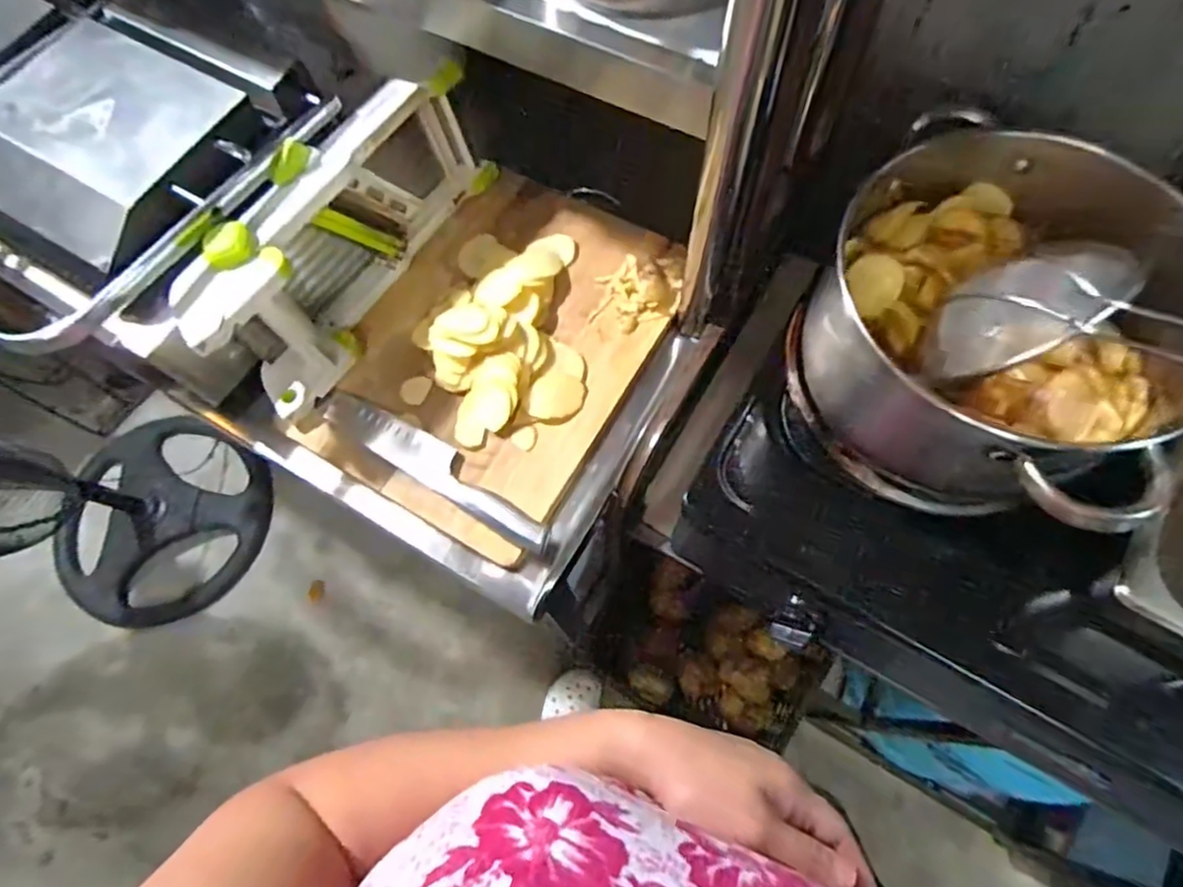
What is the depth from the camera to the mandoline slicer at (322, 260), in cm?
63.8
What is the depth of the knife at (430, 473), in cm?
61.5
